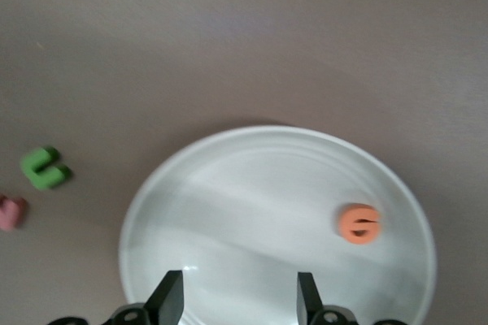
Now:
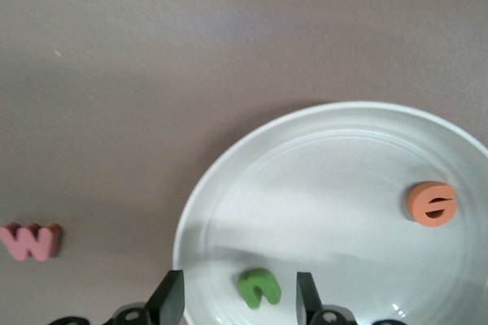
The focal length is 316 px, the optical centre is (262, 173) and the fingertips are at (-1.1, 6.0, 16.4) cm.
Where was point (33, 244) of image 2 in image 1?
[1, 215]
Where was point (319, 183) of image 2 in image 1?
[265, 189]
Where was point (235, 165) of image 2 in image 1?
[197, 157]
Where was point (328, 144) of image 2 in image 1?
[278, 157]
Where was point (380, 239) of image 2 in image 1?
[310, 247]
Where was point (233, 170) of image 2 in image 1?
[196, 160]
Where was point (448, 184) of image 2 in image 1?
[374, 208]
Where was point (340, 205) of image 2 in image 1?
[280, 211]
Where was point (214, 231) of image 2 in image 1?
[168, 209]
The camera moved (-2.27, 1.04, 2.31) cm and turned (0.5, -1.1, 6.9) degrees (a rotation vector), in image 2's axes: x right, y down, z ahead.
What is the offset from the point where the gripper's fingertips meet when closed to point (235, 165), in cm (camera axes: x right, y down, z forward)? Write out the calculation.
Match in image 1: (197, 157)
Lens distortion: small
With the camera's turn undone = (197, 157) rotated by (-0.5, 1.1, -6.9) degrees = (202, 167)
Disparity in x = 202 - 235 = -33 px
Pixels from centre = 202 - 262 = -60 px
Depth = (focal length * move right - pixels from centre * move ahead) / disparity = (316 * (-2.27) - (-60) * 2.31) / (-33) = (-717.32 - (-138.6)) / (-33) = -578.72 / (-33) = 17.5 cm
Right of the camera = (x - centre x) * depth / focal length = (235 - 262) * 17.5 / 316 = -1.5 cm
Down from the camera = (y - centre y) * depth / focal length = (165 - 173) * 17.5 / 316 = -0.4 cm
Offset = (right, down, depth) - fingertips = (-1.5, -0.4, 17.5) - (-1.1, 6.0, 16.4) = (-0.4, -6.4, 1.1) cm
Between the fingers? no
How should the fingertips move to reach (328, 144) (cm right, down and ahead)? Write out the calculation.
Match in image 1: (278, 157)
Lens distortion: small
With the camera's turn undone = (278, 157) rotated by (-0.5, 1.1, -6.9) degrees = (282, 158)
Disparity in x = 282 - 328 = -46 px
Pixels from centre = 282 - 262 = 20 px
Depth = (focal length * move right - pixels from centre * move ahead) / disparity = (316 * (-2.27) - 20 * 2.31) / (-46) = (-717.32 - 46.2) / (-46) = -763.52 / (-46) = 16.6 cm
Right of the camera = (x - centre x) * depth / focal length = (328 - 262) * 16.6 / 316 = 3.5 cm
Down from the camera = (y - centre y) * depth / focal length = (144 - 173) * 16.6 / 316 = -1.5 cm
Offset = (right, down, depth) - fingertips = (3.5, -1.5, 16.6) - (-1.1, 6.0, 16.4) = (4.6, -7.5, 0.2) cm
Between the fingers? no
